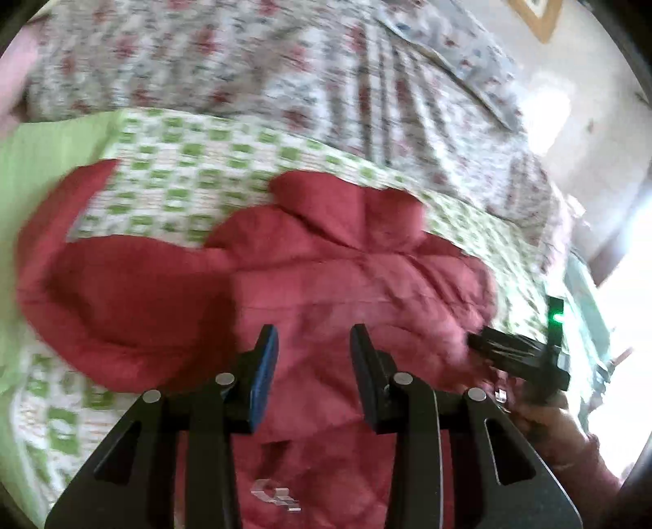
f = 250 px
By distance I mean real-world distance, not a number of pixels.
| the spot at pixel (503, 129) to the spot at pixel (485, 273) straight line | 51.7 cm |
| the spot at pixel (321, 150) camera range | 41.6 cm |
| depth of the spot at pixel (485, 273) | 34.3 cm |
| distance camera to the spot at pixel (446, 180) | 54.0 cm |
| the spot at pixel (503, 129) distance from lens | 49.4 cm |
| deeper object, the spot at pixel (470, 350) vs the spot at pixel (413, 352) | the spot at pixel (470, 350) |
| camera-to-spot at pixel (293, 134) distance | 39.5 cm |
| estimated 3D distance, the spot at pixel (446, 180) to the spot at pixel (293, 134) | 39.5 cm |
